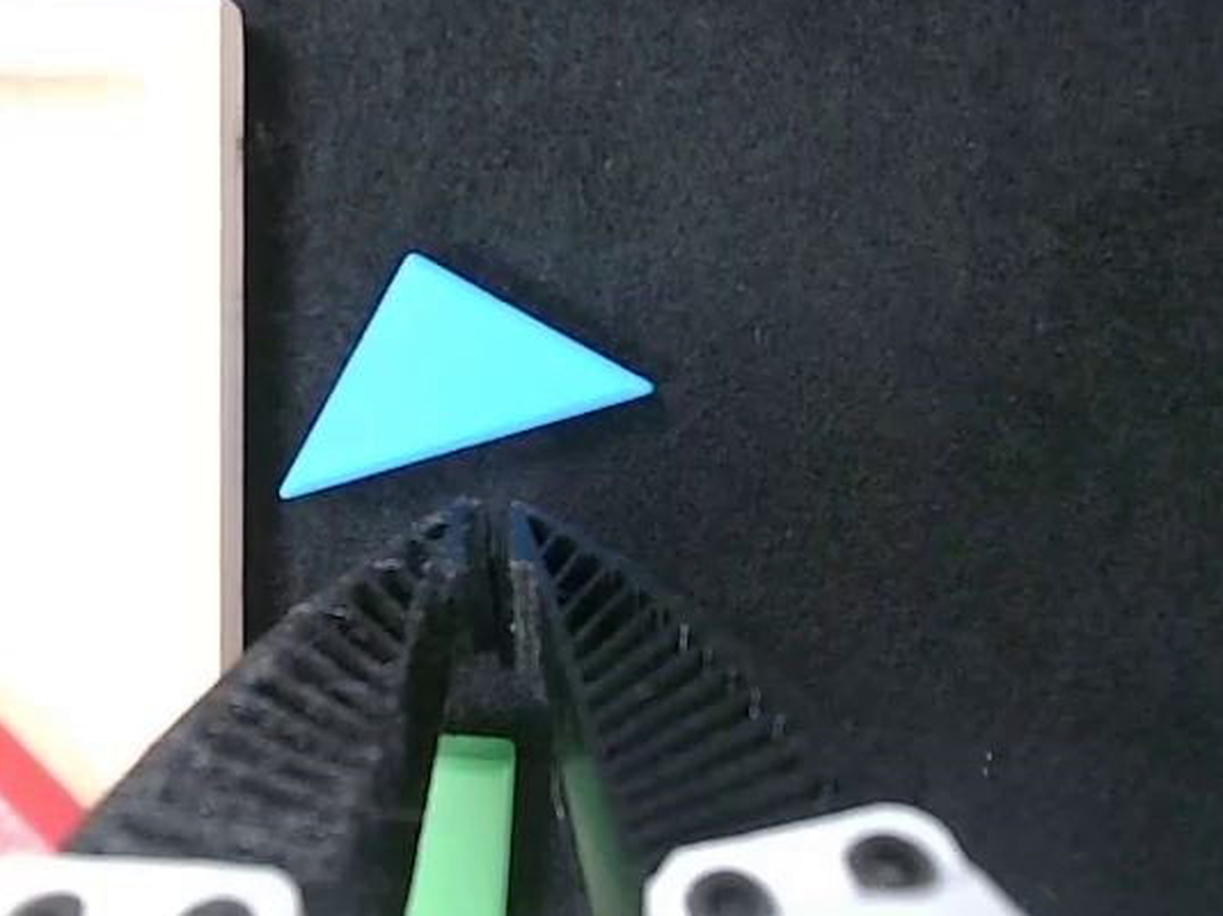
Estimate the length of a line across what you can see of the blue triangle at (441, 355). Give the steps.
Actual size ≈ 2.4 cm
Edges: (412, 254), (467, 445)
Size in the image = √((467 - 412)² + (445 - 254)²) = 199 px
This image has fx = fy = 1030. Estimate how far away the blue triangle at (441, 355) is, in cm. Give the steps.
Depth = focal length · actual size / size in the image = 1030 · 2.4 / 199 = 12.4 cm
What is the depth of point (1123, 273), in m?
0.135
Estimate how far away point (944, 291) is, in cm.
13.4
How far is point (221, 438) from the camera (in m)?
0.130
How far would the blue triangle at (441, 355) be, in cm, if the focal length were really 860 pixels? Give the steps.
Depth = focal length · actual size / size in the image = 860 · 2.4 / 199 = 10.4 cm
